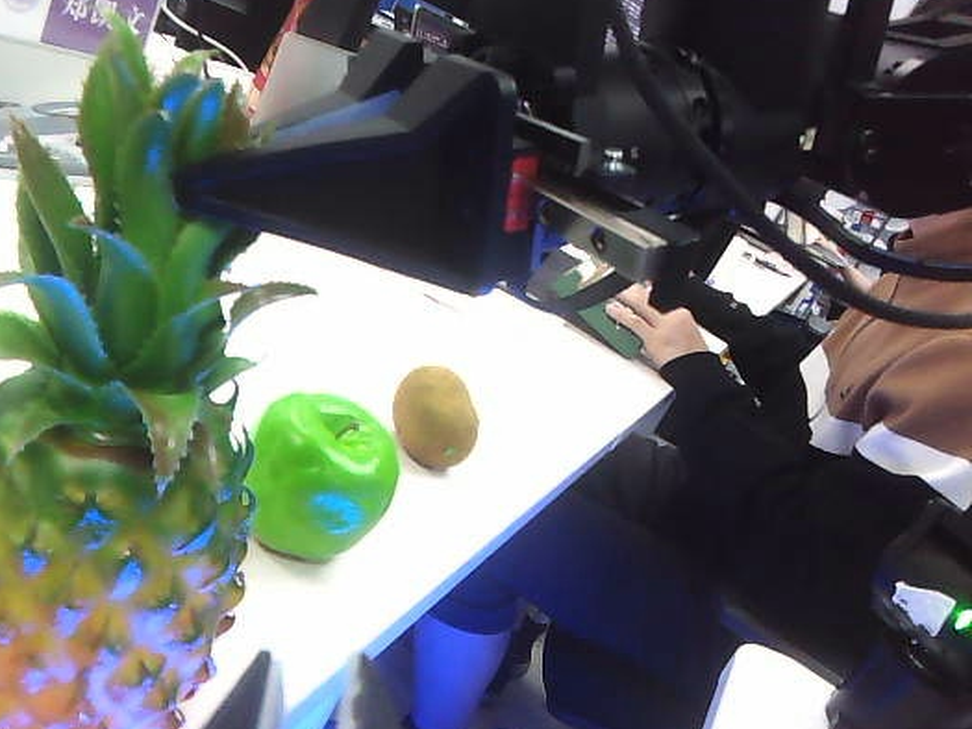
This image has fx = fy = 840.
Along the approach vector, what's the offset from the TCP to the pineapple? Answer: About 89 millimeters
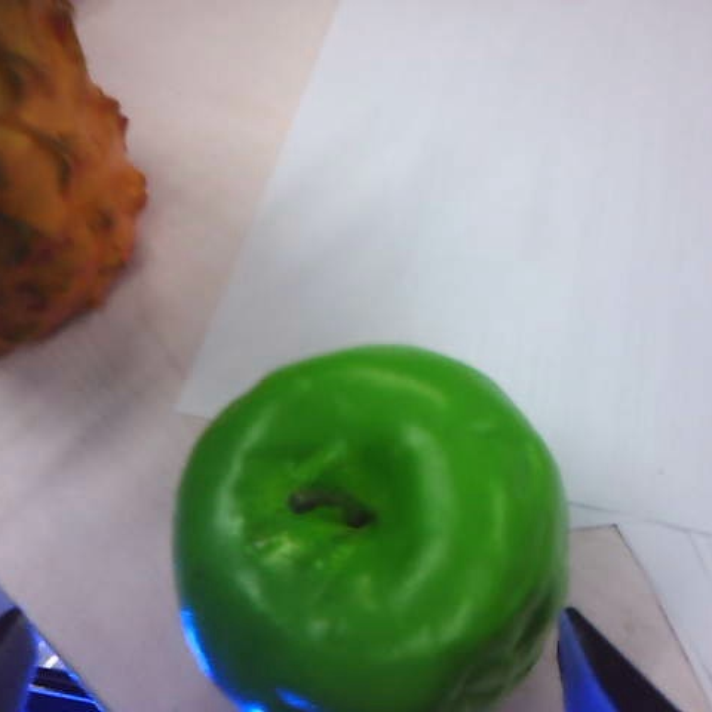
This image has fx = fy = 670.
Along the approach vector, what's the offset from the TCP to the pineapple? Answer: About 88 millimeters
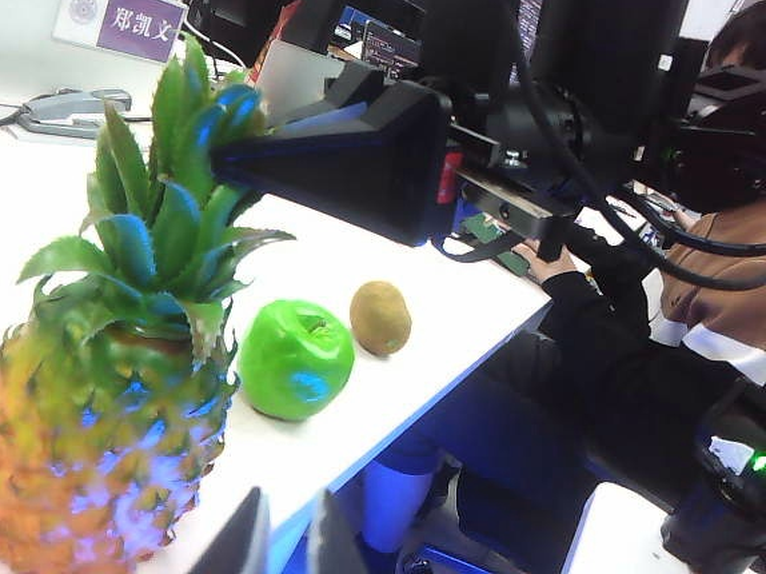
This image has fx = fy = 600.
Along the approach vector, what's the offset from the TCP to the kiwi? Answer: About 374 millimeters
